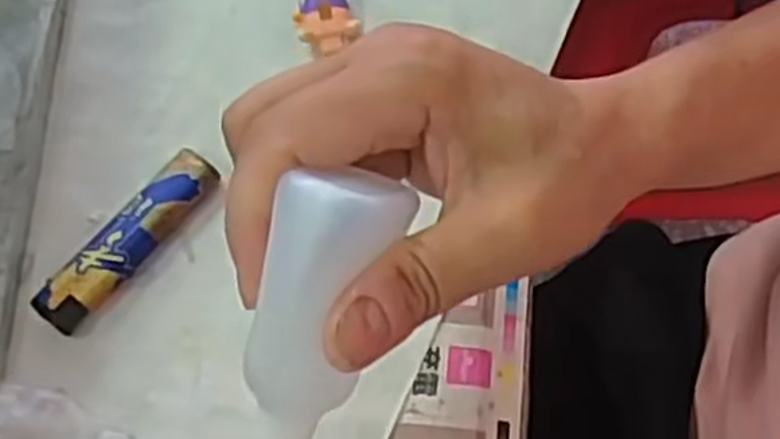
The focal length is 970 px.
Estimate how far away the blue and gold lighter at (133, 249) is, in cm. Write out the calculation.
Edges: (45, 321), (209, 162)
Actual size ≈ 8.5 cm
Size in the image = √((209 - 45)² + (321 - 162)²) = 228 px
Depth = focal length × actual size / size in the image = 970 × 8.5 / 228 = 36.2 cm
